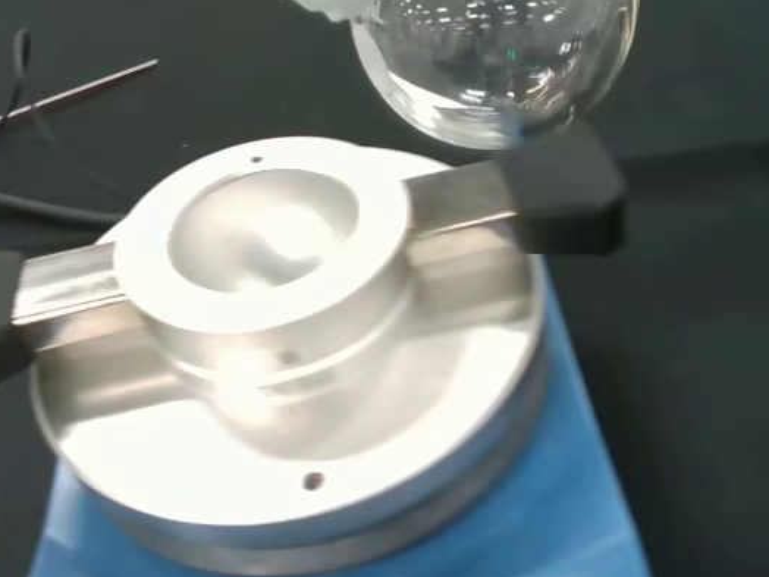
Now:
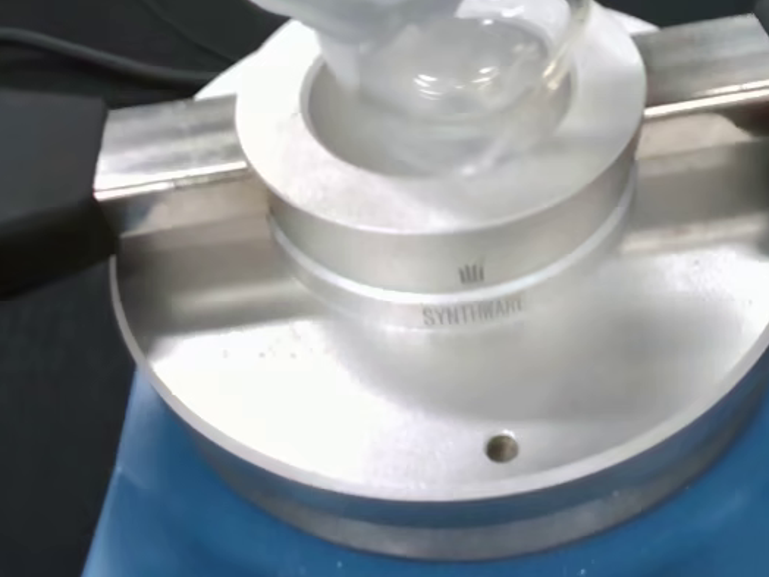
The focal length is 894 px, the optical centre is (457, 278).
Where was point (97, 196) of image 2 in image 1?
[14, 322]
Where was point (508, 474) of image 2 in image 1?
[318, 498]
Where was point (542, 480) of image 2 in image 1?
[341, 500]
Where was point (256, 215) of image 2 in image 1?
[137, 328]
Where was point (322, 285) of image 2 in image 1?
[186, 376]
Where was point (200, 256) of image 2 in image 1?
[97, 362]
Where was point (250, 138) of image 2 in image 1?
[127, 273]
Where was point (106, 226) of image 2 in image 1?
[23, 344]
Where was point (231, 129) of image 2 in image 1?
[111, 267]
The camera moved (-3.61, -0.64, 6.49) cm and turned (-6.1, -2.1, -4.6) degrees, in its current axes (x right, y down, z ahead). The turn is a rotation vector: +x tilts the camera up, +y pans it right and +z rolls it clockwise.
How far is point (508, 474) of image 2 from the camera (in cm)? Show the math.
In image 1: (318, 498)
Lens distortion: small
Without the rotation = (318, 498) rotated by (6.1, 2.1, 4.6) degrees = (341, 388)
Disparity in x = 341 − 508 = -167 px
Pixels from centre = 341 − 457 = -116 px
Depth = (focal length × move right − pixels from centre × move ahead) ÷ disparity = (894 × (-3.61) − (-116) × 6.49) ÷ (-167) = (-3227.34 − (-752.84)) ÷ (-167) = -2474.5 ÷ (-167) = 14.8 cm
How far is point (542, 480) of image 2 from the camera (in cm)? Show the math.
In image 1: (341, 500)
Lens distortion: small
Without the rotation = (341, 500) rotated by (6.1, 2.1, 4.6) degrees = (363, 392)
Disparity in x = 363 − 542 = -179 px
Pixels from centre = 363 − 457 = -94 px
Depth = (focal length × move right − pixels from centre × move ahead) ÷ disparity = (894 × (-3.61) − (-94) × 6.49) ÷ (-179) = (-3227.34 − (-610.06)) ÷ (-179) = -2617.28 ÷ (-179) = 14.6 cm
